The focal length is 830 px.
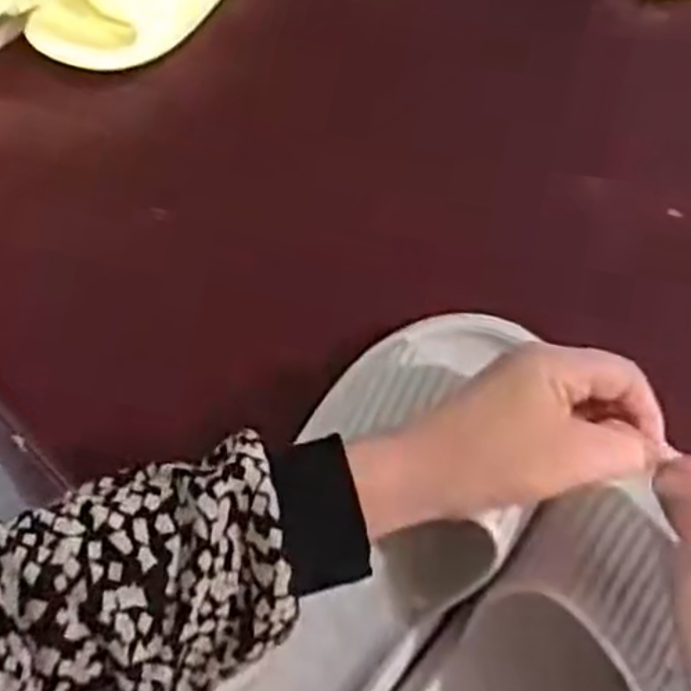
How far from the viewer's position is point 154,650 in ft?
1.175

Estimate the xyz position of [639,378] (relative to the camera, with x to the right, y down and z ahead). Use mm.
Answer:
(128, 10, 408)

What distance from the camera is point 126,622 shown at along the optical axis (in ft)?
1.158

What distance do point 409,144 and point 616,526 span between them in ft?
1.395

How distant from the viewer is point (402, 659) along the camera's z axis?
1.459ft

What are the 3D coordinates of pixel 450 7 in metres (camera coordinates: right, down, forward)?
(0.099, -0.320, 0.759)

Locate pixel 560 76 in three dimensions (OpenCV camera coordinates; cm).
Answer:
(18.9, -24.3, 74.5)

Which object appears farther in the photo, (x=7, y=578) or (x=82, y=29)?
(x=82, y=29)

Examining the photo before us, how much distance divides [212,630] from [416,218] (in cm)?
48.9

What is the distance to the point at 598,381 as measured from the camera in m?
0.402

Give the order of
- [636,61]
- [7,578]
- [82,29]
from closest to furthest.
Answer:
[7,578]
[82,29]
[636,61]

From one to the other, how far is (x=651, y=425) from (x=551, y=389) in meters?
0.051

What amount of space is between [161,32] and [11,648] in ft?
1.443

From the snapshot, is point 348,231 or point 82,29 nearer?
point 82,29

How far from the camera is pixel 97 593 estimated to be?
350 millimetres

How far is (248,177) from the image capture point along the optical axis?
0.764 meters

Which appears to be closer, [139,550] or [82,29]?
[139,550]

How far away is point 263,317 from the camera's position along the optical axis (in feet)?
2.664

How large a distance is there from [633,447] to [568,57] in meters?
0.466

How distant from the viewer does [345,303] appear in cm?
80.9

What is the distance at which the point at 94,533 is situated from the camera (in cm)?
35.6

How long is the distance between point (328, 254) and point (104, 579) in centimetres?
49.2

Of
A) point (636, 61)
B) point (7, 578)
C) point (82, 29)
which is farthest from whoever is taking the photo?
point (636, 61)
